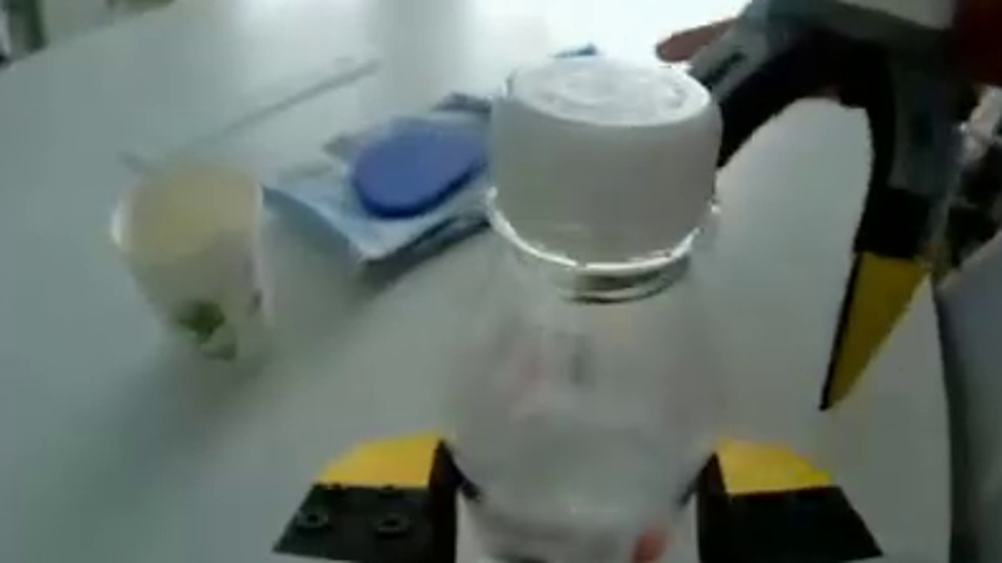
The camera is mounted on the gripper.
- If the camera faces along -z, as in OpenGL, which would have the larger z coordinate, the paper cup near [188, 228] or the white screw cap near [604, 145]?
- the white screw cap
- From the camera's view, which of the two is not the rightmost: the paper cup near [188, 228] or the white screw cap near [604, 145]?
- the paper cup
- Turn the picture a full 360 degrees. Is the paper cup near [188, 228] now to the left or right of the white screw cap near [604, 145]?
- left
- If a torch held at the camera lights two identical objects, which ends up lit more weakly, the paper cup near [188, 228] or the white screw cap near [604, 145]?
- the paper cup
